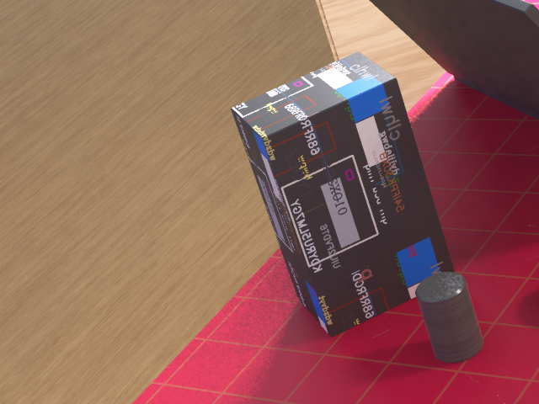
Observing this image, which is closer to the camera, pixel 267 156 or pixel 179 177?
pixel 267 156

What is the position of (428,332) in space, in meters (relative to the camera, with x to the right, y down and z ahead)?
(0.106, 0.087, 1.086)

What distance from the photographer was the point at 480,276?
1168 millimetres

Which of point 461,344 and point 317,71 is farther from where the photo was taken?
point 317,71

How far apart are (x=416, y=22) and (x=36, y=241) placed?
7.064ft

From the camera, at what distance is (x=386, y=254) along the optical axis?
3.768ft

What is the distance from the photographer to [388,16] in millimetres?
1408

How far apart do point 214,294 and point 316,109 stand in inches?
75.02

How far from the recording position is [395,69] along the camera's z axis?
253.5cm

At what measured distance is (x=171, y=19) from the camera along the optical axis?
4.290 meters

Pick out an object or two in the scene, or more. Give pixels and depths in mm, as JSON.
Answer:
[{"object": "cylinder", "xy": [450, 316], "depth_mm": 1067}]

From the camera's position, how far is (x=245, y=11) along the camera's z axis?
4.178m

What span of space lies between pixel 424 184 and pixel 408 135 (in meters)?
0.040

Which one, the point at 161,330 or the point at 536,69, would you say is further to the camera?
the point at 161,330

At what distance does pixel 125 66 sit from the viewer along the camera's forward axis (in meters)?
4.103

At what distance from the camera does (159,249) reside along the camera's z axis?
125.91 inches

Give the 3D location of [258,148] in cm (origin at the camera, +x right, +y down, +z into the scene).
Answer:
(-0.8, -3.6, 111.1)

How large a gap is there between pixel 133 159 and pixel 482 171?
235.0 cm
